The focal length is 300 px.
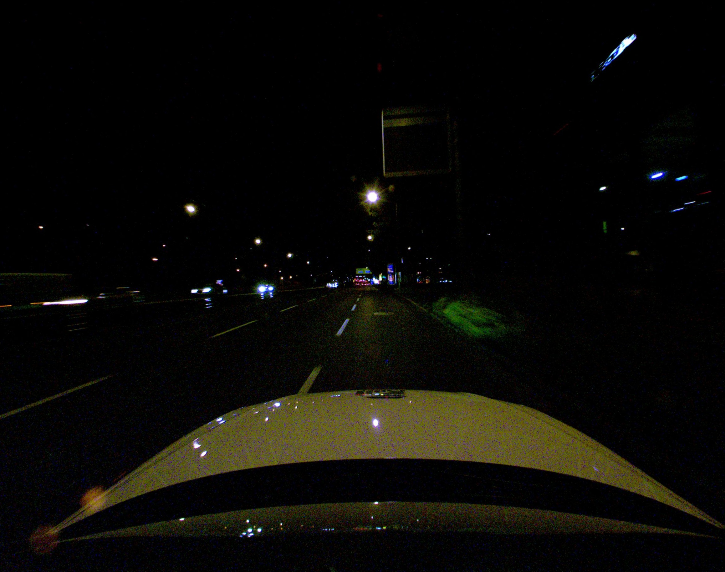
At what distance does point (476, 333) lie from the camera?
252 inches

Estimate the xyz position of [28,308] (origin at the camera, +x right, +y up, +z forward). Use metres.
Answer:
(-21.29, -1.41, 20.45)

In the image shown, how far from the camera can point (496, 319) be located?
7.09 m

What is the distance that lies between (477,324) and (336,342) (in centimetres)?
321

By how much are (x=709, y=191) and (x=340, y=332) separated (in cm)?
1551

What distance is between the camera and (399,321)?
33.2ft

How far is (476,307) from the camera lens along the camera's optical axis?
26.4 feet

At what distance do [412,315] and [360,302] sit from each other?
263 inches

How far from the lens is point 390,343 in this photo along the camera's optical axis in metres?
7.01

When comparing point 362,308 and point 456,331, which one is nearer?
point 456,331

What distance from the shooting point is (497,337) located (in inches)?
226

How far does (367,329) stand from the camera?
8809 mm

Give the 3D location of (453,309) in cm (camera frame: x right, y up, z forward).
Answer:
(269, -69, 886)

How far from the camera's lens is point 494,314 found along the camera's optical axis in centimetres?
698

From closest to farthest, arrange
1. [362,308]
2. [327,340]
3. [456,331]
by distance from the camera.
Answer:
[327,340]
[456,331]
[362,308]

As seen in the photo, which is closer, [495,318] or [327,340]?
[495,318]

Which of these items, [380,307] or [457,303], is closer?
[457,303]

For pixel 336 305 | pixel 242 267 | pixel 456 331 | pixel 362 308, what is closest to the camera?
pixel 456 331

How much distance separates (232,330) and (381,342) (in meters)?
4.55

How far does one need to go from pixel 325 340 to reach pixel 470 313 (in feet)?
13.3

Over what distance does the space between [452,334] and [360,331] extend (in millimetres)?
2454

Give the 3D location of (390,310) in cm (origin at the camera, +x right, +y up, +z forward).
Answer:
(126, -106, 1354)

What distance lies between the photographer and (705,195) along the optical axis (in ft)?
37.7
